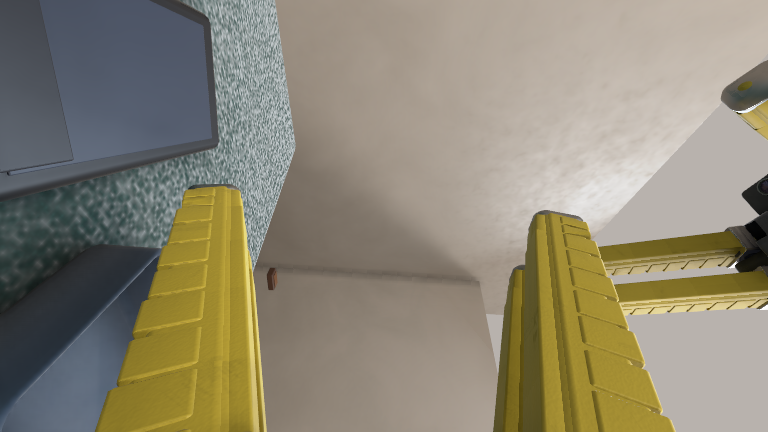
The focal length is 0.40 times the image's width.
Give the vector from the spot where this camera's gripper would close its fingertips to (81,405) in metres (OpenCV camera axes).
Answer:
(-0.149, 0.083, 0.010)

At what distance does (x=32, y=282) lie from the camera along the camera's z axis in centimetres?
13.1

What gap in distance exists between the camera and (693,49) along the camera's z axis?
0.86 metres

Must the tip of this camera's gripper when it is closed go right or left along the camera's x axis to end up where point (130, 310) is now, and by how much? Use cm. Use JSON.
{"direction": "left", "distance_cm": 14.6}

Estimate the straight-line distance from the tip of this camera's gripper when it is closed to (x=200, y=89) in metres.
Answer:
0.18

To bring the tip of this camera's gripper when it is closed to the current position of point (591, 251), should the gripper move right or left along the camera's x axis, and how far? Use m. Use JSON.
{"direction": "right", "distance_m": 0.070}

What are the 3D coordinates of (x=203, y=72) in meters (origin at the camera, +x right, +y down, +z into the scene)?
(-0.125, -0.099, 0.221)

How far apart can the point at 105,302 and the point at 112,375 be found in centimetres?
8.1

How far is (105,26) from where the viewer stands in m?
0.14

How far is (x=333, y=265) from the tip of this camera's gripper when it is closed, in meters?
1.59

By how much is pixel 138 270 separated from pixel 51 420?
76 mm

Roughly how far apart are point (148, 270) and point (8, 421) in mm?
71

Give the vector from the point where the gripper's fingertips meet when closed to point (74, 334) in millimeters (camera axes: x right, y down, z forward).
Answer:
(-112, 32, -32)

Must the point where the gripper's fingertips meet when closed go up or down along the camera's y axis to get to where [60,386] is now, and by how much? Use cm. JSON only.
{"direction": "down", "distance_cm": 6.7}

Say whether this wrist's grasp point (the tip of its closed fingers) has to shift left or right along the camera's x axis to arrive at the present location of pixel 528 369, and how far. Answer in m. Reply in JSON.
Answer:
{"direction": "right", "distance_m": 0.035}

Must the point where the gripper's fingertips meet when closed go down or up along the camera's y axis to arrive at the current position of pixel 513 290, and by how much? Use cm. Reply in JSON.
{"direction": "down", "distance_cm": 2.2}

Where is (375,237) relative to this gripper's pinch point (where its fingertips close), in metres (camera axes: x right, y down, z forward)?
(-0.041, 0.091, 1.361)

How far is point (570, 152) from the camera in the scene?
3.675ft

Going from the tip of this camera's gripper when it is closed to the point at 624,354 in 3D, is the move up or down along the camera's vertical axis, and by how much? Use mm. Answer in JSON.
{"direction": "down", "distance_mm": 22}

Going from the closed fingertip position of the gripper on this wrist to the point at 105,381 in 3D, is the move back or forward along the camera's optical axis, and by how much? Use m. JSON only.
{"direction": "forward", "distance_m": 0.024}
